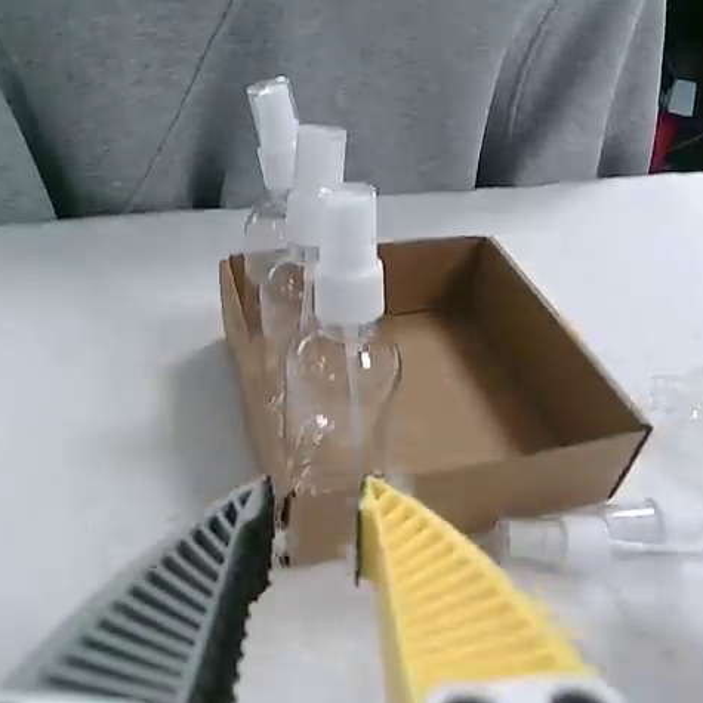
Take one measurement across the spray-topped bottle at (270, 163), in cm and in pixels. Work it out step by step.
Actual size ≈ 7.8 cm
Edge pixels: (268, 274), (273, 79)
Size in pixels = sqrt((273 - 268)^2 + (274 - 79)^2) = 195 px
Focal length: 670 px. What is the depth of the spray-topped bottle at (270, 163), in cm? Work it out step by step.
Depth = focal length * actual size / size in pixels = 670 * 7.8 / 195 = 26.8 cm
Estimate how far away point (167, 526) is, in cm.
28.5
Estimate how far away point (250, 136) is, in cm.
45.7
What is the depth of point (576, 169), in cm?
53.0
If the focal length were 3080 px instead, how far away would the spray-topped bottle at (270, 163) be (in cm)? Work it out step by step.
Depth = focal length * actual size / size in pixels = 3080 * 7.8 / 195 = 123.2 cm
